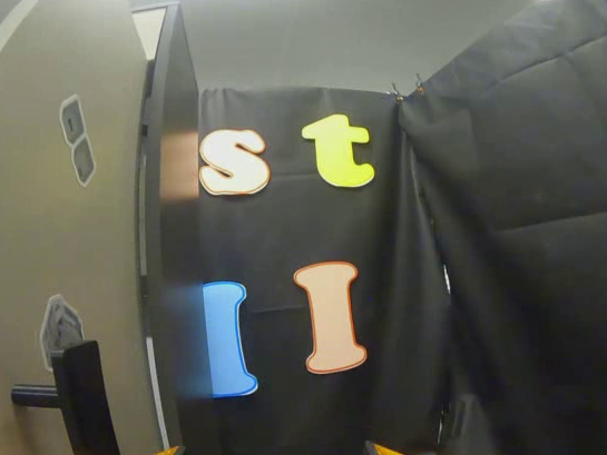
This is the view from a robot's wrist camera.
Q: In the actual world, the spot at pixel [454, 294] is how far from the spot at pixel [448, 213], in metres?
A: 0.226
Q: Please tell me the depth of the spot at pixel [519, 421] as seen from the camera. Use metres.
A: 0.530
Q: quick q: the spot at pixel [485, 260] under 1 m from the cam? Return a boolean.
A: true
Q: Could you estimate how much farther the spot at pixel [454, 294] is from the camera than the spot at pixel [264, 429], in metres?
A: 0.146
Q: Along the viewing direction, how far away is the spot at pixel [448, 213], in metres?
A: 0.835
